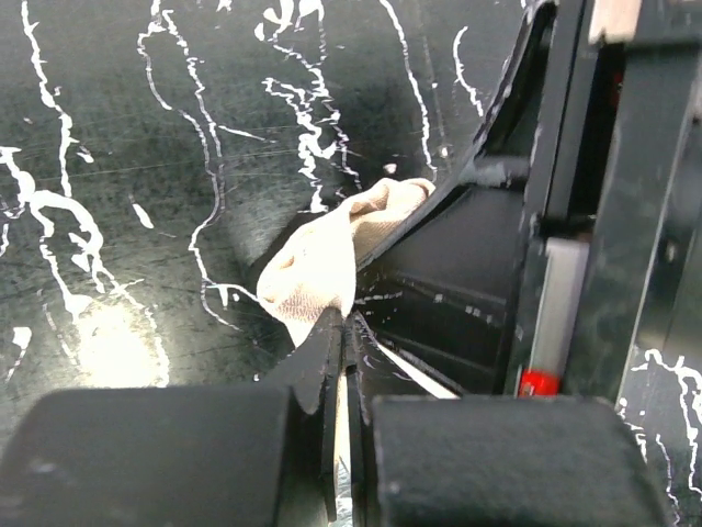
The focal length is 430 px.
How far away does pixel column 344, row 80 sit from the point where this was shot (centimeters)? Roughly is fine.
I'd estimate 18 cm.
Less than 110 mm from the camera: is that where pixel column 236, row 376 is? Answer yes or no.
No
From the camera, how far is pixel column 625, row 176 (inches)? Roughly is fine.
3 in.
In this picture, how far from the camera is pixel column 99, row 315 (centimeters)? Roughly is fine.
Depth: 16 cm.
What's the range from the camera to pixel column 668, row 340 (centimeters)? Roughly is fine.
Depth: 9 cm.
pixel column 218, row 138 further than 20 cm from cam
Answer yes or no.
No
